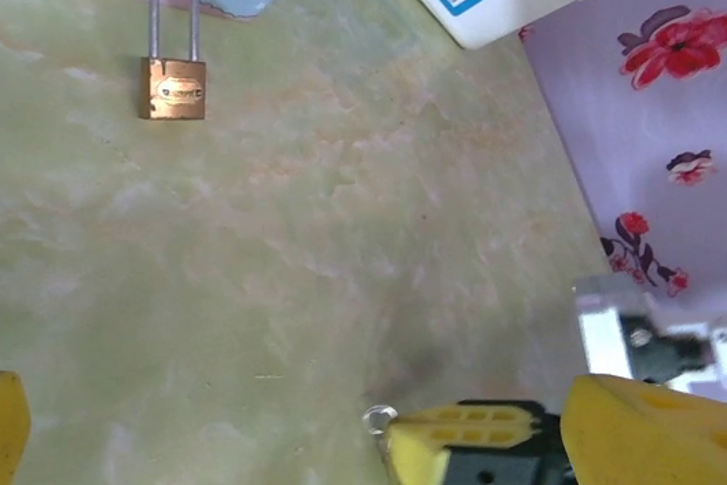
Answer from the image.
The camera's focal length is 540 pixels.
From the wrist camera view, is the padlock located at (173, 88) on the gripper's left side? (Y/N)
Y.
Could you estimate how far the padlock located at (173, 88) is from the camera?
Approx. 23.1 centimetres.
